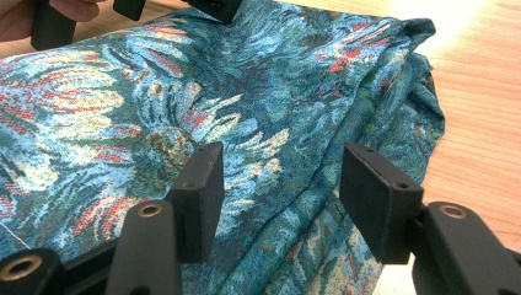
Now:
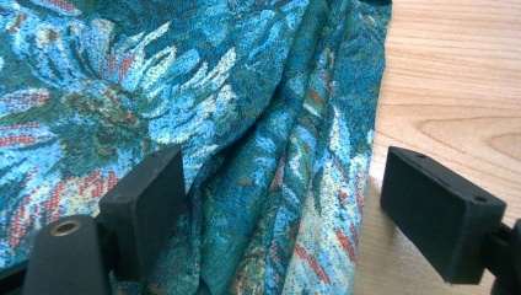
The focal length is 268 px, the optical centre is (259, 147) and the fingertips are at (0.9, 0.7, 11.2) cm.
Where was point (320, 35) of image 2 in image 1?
[362, 131]
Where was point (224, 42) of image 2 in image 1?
[281, 121]
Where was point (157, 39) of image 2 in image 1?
[229, 106]
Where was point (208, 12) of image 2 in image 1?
[273, 94]
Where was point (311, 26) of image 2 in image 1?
[353, 123]
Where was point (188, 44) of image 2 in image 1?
[251, 114]
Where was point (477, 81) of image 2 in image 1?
[506, 195]
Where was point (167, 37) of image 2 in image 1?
[236, 105]
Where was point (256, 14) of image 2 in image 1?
[310, 103]
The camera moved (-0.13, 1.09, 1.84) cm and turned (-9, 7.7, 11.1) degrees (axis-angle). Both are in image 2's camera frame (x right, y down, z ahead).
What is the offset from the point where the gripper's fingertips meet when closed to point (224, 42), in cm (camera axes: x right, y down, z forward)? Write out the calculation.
Match in image 1: (281, 121)
Lens distortion: small
With the camera's turn undone = (281, 121) rotated by (9, -7.7, -11.1) degrees = (235, 77)
Shift in y = 77 - 42 = 35 px
Pixels from centre = 77 - 147 = -70 px
Depth = (focal length * move down - pixels from centre * move ahead) / shift = (268 * 1.09 - (-70) * 1.84) / 35 = (292.12 - (-128.8)) / 35 = 420.92 / 35 = 12.0 cm
Right of the camera = (x - centre x) * depth / focal length = (224 - 259) * 12.0 / 268 = -1.6 cm
Down from the camera = (y - centre y) * depth / focal length = (42 - 147) * 12.0 / 268 = -4.7 cm
Offset = (right, down, depth) - fingertips = (-1.6, -4.7, 12.0) - (0.9, 0.7, 11.2) = (-2.5, -5.4, 0.8) cm
Would closing now pinch that exact spot? no
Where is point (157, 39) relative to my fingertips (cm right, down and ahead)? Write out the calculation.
Match in image 1: (229, 106)
Lens distortion: small
With the camera's turn undone = (229, 106) rotated by (9, -7.7, -11.1) degrees = (178, 71)
Shift in y = 71 - 39 = 32 px
Pixels from centre = 71 - 147 = -76 px
Depth = (focal length * move down - pixels from centre * move ahead) / shift = (268 * 1.09 - (-76) * 1.84) / 32 = (292.12 - (-139.84)) / 32 = 431.96 / 32 = 13.5 cm
Right of the camera = (x - centre x) * depth / focal length = (157 - 259) * 13.5 / 268 = -5.1 cm
Down from the camera = (y - centre y) * depth / focal length = (39 - 147) * 13.5 / 268 = -5.4 cm
Offset = (right, down, depth) - fingertips = (-5.1, -5.4, 13.5) - (0.9, 0.7, 11.2) = (-6.0, -6.1, 2.3) cm
Would closing now pinch that exact spot? no
